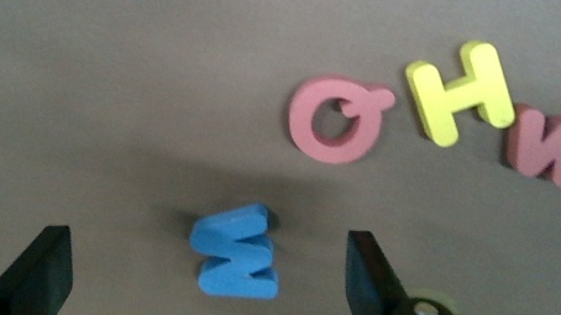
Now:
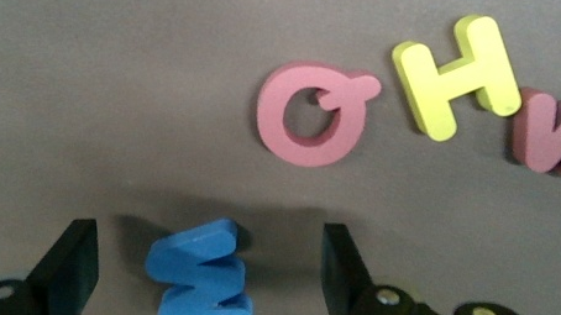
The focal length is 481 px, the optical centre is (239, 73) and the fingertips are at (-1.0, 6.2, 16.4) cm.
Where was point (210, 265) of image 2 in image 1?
[243, 242]
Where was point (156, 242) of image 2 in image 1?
[198, 221]
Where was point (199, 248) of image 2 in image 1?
[234, 228]
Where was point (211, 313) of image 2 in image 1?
[244, 282]
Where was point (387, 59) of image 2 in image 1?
[401, 75]
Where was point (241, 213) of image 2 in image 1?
[271, 198]
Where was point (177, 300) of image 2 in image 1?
[214, 270]
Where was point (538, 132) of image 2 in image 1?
[528, 143]
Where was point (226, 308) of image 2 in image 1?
[256, 278]
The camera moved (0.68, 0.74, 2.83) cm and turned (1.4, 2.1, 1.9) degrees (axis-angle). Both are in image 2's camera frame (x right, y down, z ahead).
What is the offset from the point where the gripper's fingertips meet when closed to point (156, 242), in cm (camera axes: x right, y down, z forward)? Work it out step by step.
Same point in image 1: (198, 221)
Lens distortion: small
Corrected for the turn = (198, 221) rotated by (-1.4, -2.1, -1.9) degrees = (185, 236)
Shift in x = 185 − 156 = 29 px
Pixels from centre = 185 − 239 = -54 px
Depth = (focal length × move right − pixels from centre × move ahead) / shift = (481 × 0.68 − (-54) × 2.83) / 29 = (327.08 − (-152.82)) / 29 = 479.9 / 29 = 16.5 cm
Right of the camera = (x − centre x) × depth / focal length = (156 − 239) × 16.5 / 481 = -2.8 cm
Down from the camera = (y − centre y) × depth / focal length = (242 − 73) × 16.5 / 481 = 5.8 cm
From the fingertips = (right, down, depth) − fingertips = (-2.8, 5.8, 16.5) − (-1.0, 6.2, 16.4) = (-1.8, -0.4, 0.1) cm
Between the fingers? yes
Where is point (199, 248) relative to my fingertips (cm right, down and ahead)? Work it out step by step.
Same point in image 1: (234, 228)
Lens distortion: small
Corrected for the turn = (234, 228) rotated by (-1.4, -2.1, -1.9) degrees = (222, 242)
Shift in x = 222 − 199 = 23 px
Pixels from centre = 222 − 239 = -17 px
Depth = (focal length × move right − pixels from centre × move ahead) / shift = (481 × 0.68 − (-17) × 2.83) / 23 = (327.08 − (-48.11)) / 23 = 375.19 / 23 = 16.3 cm
Right of the camera = (x − centre x) × depth / focal length = (199 − 239) × 16.3 / 481 = -1.4 cm
Down from the camera = (y − centre y) × depth / focal length = (248 − 73) × 16.3 / 481 = 5.9 cm
From the fingertips = (right, down, depth) − fingertips = (-1.4, 5.9, 16.3) − (-1.0, 6.2, 16.4) = (-0.4, -0.3, -0.1) cm
Between the fingers? yes
